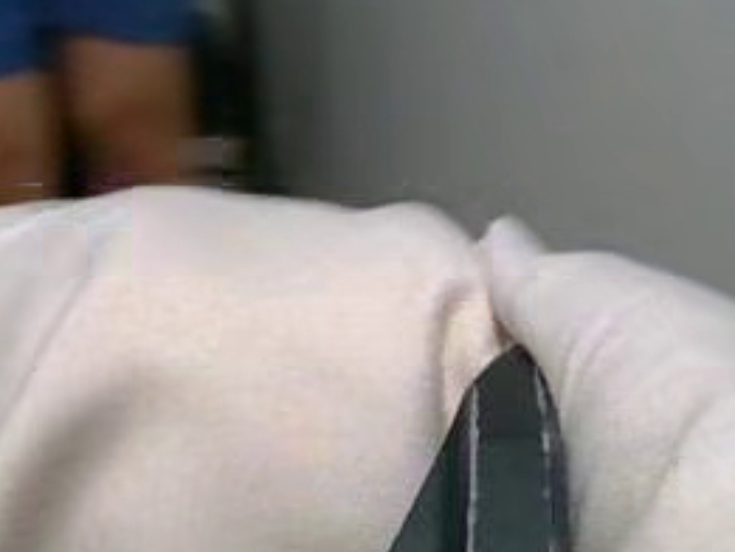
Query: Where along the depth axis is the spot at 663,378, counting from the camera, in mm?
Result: ~92 mm
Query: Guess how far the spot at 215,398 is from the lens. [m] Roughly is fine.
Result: ~0.11 m
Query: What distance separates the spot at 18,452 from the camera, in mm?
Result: ~109 mm
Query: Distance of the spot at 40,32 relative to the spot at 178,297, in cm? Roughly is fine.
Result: ~105 cm
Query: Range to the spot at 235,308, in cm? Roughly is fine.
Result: ~12 cm
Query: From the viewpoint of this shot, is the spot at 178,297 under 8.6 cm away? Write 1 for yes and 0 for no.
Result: 0
